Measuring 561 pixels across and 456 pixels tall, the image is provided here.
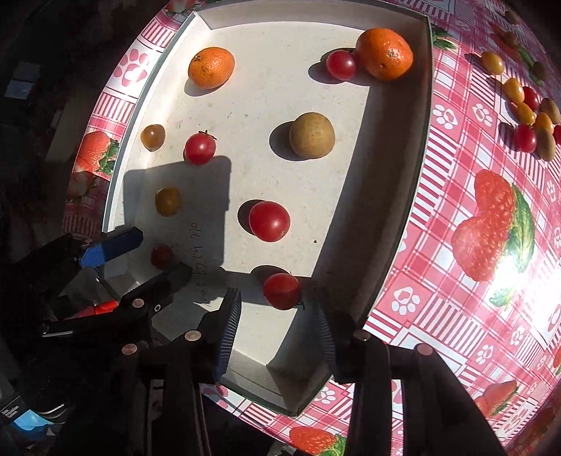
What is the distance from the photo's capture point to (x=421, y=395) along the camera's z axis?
4.2 centimetres

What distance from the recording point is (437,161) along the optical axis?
0.355ft

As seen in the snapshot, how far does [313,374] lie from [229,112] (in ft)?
0.649

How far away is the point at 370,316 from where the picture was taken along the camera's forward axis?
0.402ft

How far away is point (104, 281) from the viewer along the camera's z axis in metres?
0.160

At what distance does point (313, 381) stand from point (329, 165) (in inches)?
5.36

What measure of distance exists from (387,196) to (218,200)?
0.361 ft

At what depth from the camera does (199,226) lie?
153mm

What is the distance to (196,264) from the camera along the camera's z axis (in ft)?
0.509

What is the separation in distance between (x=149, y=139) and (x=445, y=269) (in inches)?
9.45

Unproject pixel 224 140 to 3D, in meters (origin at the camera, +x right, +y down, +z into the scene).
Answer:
(-0.040, -0.063, 0.147)

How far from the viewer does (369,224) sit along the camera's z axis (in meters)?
0.121

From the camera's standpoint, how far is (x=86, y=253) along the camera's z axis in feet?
0.370

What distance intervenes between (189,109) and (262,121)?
7.5 cm

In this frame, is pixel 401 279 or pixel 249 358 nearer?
pixel 401 279

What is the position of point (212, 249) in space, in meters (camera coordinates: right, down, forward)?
(-0.048, 0.015, 0.150)

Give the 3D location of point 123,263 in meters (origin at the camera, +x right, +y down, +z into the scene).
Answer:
(-0.160, 0.034, 0.181)

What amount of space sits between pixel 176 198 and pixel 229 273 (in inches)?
2.59

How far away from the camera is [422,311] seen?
112 millimetres

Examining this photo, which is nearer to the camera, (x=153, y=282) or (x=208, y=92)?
(x=153, y=282)
